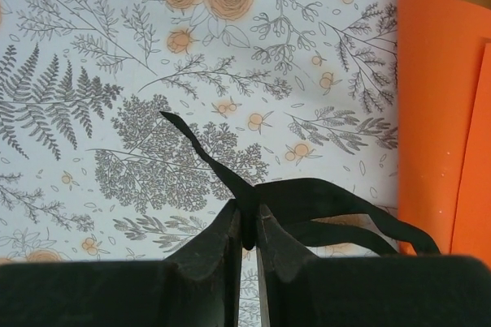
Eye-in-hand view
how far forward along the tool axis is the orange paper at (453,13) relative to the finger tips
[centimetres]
12.6 centimetres
